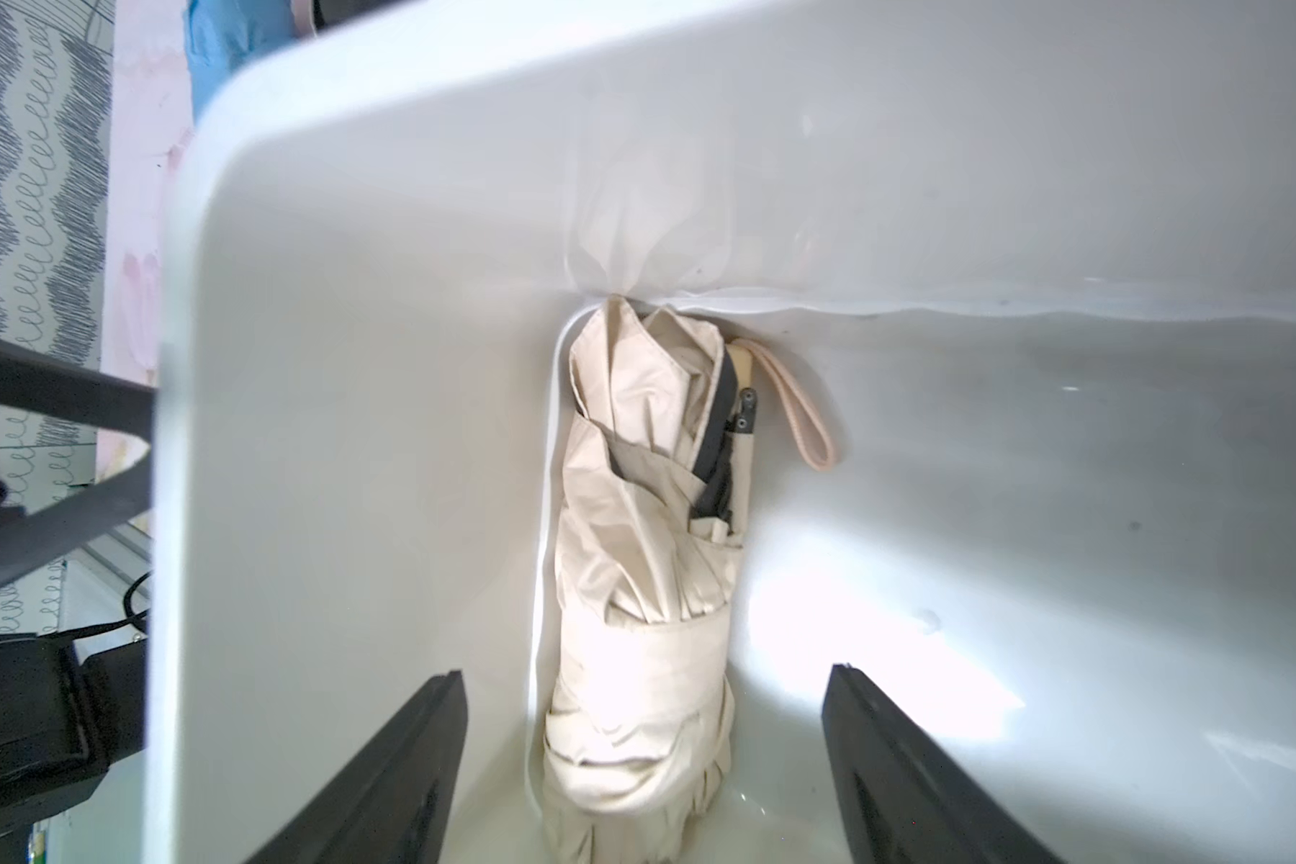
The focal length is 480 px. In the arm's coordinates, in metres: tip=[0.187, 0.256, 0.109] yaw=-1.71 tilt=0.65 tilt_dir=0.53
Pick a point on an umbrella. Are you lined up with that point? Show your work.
Umbrella: at (658, 448)
Spot straight below the gripper: (740, 589)
Offset right in the image ≈ -0.020 m
Offset up in the image ≈ 0.045 m
Image right, in the arm's axes = (cos(yaw), sin(yaw)) = (cos(-1.71), sin(-1.71)) = (-0.139, -0.990)
Image up, in the arm's axes = (-sin(yaw), cos(yaw)) = (0.990, -0.139)
Move = offset right * image right + offset up * image up = -0.020 * (-0.139, -0.990) + 0.045 * (0.990, -0.139) = (0.047, 0.014) m
Goal = tip + move = (0.187, 0.256) + (0.047, 0.014) = (0.234, 0.270) m
Distance to move = sqrt(0.047^2 + 0.014^2) = 0.049 m
Lined up (within 0.02 m)? 0.049 >= 0.02, so no
